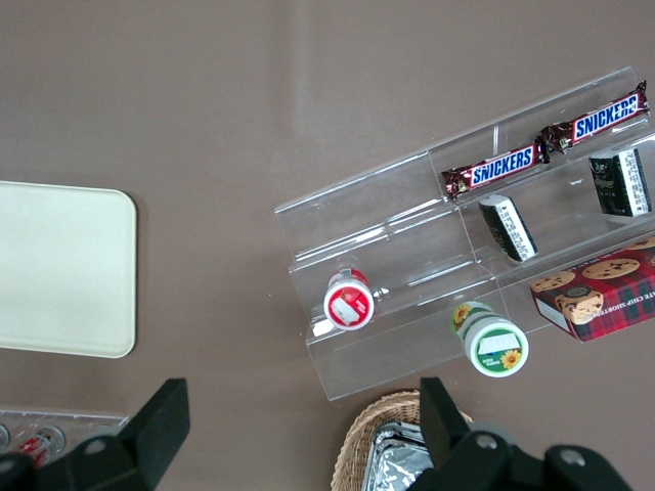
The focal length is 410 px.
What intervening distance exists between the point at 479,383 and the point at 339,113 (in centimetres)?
44.3

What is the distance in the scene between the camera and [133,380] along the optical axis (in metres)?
0.63

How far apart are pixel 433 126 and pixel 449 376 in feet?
1.20

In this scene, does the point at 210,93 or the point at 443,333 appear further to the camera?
the point at 210,93

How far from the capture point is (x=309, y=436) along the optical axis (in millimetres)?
628

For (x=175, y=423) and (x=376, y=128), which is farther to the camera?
(x=376, y=128)

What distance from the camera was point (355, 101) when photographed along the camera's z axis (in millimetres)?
554

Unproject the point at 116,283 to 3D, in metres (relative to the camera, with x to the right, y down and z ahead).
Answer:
(-0.323, 0.061, 0.605)

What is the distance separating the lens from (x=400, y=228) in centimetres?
57.0

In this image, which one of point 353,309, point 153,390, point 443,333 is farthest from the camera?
point 153,390

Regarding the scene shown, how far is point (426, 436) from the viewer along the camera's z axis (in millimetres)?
134

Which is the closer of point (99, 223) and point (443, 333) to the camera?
point (443, 333)

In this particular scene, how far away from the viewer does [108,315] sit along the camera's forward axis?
24.14 inches

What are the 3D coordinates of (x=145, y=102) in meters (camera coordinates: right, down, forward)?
(-0.261, -0.194, 0.566)

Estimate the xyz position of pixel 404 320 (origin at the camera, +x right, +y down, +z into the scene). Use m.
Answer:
(0.100, 0.110, 0.572)

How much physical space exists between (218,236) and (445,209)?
1.067 ft

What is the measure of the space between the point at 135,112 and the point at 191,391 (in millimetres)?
417

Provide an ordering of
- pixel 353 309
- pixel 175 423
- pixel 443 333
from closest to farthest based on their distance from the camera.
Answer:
pixel 175 423 → pixel 353 309 → pixel 443 333

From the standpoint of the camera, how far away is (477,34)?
1.761 feet

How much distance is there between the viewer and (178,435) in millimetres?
135

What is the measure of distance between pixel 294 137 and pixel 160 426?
0.49m

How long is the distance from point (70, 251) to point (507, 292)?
1.987ft

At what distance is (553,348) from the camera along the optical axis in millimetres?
589
